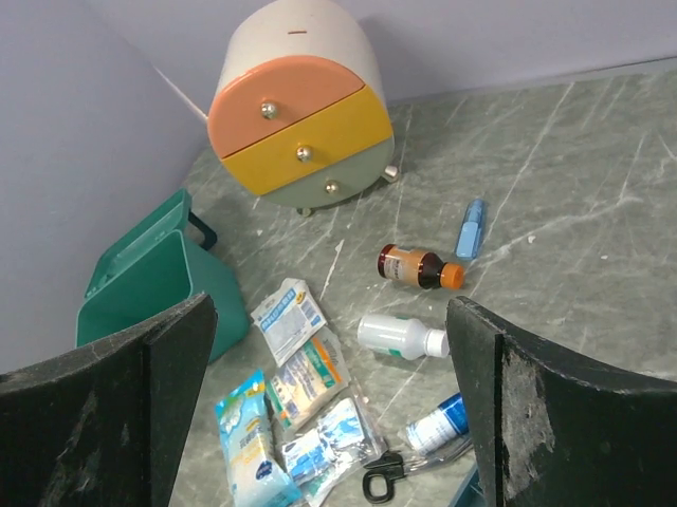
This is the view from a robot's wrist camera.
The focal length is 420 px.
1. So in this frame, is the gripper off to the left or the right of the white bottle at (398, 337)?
left
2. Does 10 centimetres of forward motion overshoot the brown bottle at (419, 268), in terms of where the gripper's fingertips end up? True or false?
false
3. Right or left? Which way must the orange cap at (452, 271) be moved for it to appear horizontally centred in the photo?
left
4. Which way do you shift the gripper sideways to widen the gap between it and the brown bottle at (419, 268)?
left
